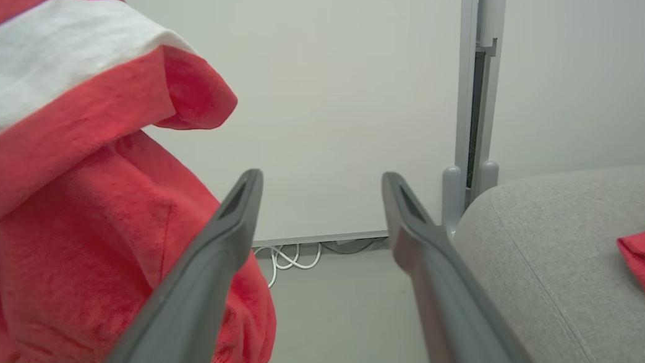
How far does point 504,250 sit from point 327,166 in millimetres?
416

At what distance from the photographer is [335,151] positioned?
2.188 feet

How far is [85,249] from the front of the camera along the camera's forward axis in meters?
0.121

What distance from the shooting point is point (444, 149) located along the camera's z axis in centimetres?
65.6

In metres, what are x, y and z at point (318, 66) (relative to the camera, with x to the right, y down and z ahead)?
(-0.009, -0.225, 0.581)

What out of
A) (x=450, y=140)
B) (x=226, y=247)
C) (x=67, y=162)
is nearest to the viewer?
(x=226, y=247)

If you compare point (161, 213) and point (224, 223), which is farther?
point (161, 213)

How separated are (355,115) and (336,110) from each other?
1.65 inches

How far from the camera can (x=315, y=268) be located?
800 millimetres

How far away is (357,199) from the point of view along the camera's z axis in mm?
726

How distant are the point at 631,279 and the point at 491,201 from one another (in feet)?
0.579

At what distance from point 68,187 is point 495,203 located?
0.429m

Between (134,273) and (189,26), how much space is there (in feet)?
1.864

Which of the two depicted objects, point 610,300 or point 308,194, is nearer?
point 610,300

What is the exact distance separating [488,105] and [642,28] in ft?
1.001

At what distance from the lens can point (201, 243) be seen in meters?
0.072

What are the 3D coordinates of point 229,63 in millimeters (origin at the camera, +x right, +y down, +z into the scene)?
(-184, -234, 586)

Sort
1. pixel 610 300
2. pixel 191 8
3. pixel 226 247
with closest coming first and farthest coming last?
1. pixel 226 247
2. pixel 610 300
3. pixel 191 8

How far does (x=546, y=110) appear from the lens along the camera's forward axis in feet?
1.994

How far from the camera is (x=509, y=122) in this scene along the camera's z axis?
62.6 centimetres

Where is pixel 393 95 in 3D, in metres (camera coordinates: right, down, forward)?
(0.143, -0.174, 0.603)

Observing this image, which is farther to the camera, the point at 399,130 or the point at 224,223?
the point at 399,130

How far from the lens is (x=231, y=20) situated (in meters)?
0.548
